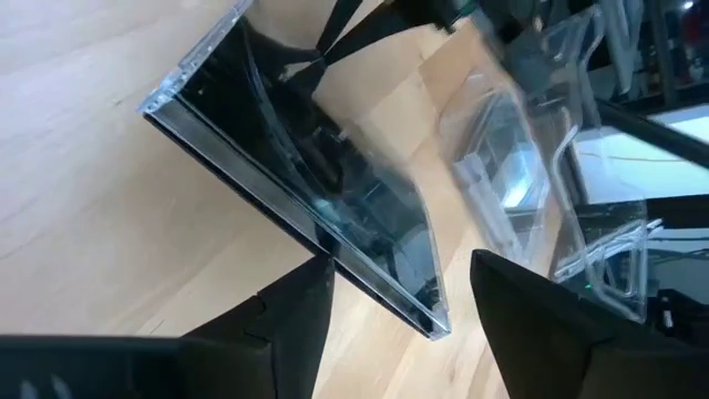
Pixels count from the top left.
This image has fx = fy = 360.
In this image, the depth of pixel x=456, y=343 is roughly 29.3 cm.
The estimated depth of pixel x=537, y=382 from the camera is 6.9 cm.
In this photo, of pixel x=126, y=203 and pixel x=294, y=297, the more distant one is pixel x=126, y=203.
